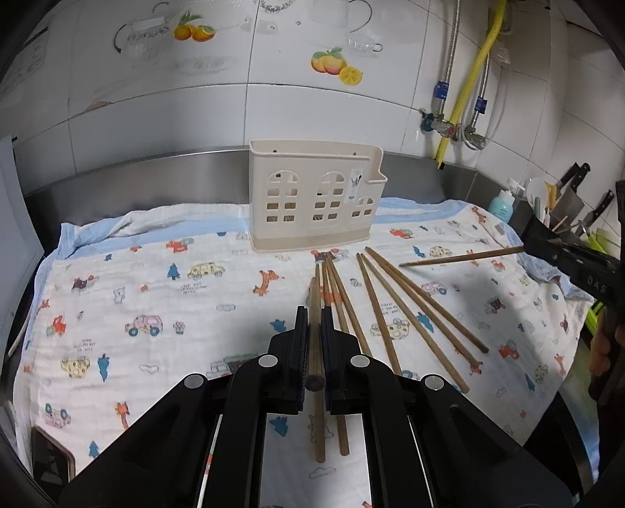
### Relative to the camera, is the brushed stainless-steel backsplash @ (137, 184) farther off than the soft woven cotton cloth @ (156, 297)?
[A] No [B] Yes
[B]

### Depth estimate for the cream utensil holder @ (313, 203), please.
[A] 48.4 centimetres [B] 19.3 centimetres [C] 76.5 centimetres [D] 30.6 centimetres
[D]

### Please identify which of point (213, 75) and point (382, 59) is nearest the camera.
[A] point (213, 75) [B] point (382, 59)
[A]

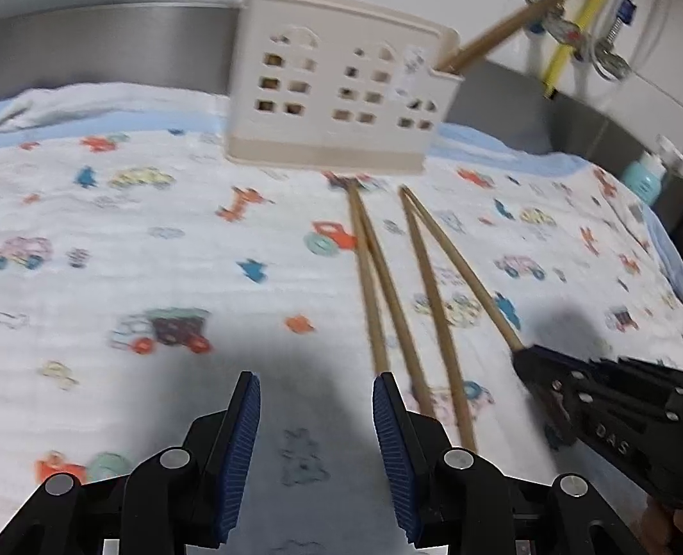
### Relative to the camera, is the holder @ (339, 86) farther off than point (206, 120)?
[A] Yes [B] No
[B]

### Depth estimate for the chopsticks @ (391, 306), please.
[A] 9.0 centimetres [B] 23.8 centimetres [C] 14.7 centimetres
[B]

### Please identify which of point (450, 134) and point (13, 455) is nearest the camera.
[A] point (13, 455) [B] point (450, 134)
[A]

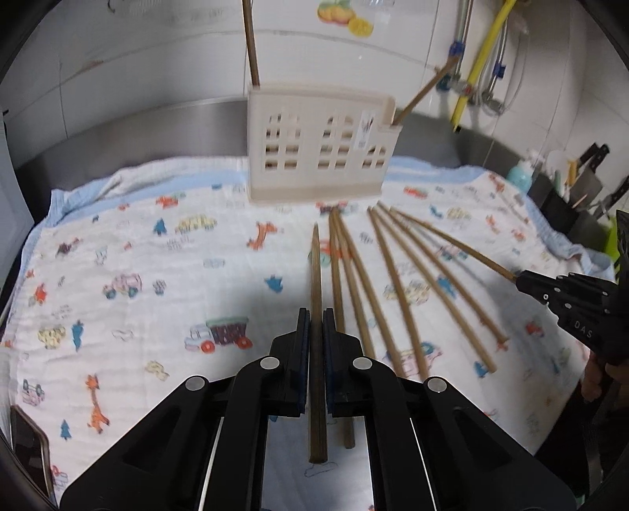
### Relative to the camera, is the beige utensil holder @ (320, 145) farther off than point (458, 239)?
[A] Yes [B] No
[B]

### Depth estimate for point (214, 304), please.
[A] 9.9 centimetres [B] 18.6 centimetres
[B]

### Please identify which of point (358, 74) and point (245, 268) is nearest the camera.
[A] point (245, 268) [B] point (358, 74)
[A]

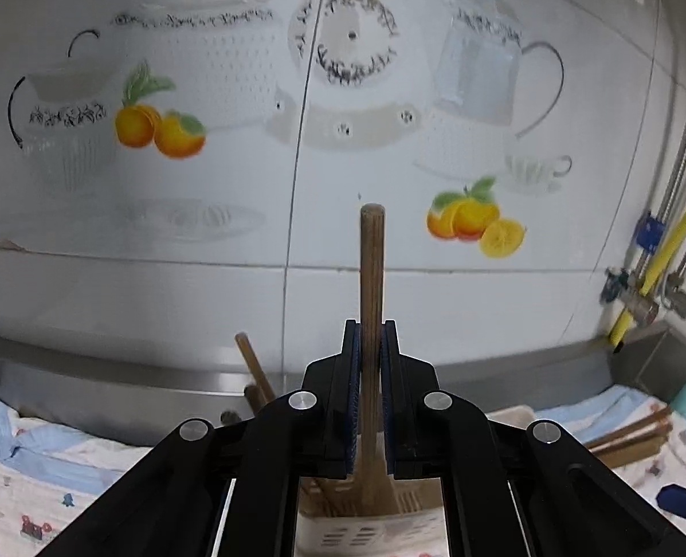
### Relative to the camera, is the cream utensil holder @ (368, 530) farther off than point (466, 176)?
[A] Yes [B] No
[B]

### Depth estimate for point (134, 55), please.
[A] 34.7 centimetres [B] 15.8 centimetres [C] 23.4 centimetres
[B]

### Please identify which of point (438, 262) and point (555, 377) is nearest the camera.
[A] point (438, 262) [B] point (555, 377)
[A]

